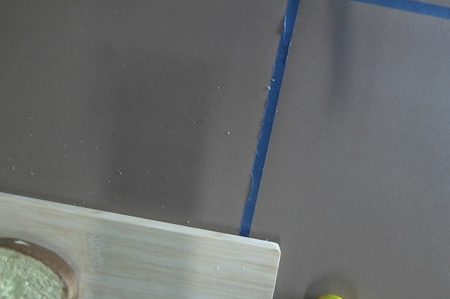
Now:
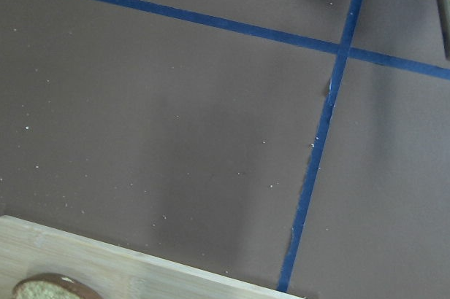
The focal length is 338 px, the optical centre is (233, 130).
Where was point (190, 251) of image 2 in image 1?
[149, 204]
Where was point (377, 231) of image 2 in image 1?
[336, 170]
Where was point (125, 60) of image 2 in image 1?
[60, 5]
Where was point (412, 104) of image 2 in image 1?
[369, 39]
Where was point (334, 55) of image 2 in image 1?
out of view
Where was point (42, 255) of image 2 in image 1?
out of view
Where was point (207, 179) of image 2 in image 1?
[162, 130]
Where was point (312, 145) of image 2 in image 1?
[268, 88]
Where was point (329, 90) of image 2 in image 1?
[284, 27]
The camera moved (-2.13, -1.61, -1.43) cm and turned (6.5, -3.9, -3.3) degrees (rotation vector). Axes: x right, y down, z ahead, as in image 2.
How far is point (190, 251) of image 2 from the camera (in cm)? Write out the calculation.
Same point in image 1: (149, 204)
Lens distortion: small
Without the rotation = (149, 204) rotated by (-6.5, 3.9, 3.3) degrees = (166, 239)
Parallax in x = 166 − 190 = -24 px
Pixels from centre = 166 − 233 = -67 px
Depth = (focal length × move right − pixels from centre × move ahead) / parallax = (338 × (-2.13) − (-67) × (-1.43)) / (-24) = (-719.94 − 95.81) / (-24) = -815.75 / (-24) = 34.0 cm
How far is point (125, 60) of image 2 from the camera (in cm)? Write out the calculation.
Same point in image 1: (60, 5)
Lens distortion: small
Without the rotation = (60, 5) rotated by (-6.5, 3.9, 3.3) degrees = (99, 42)
Parallax in x = 99 − 125 = -26 px
Pixels from centre = 99 − 233 = -134 px
Depth = (focal length × move right − pixels from centre × move ahead) / parallax = (338 × (-2.13) − (-134) × (-1.43)) / (-26) = (-719.94 − 191.62) / (-26) = -911.56 / (-26) = 35.1 cm
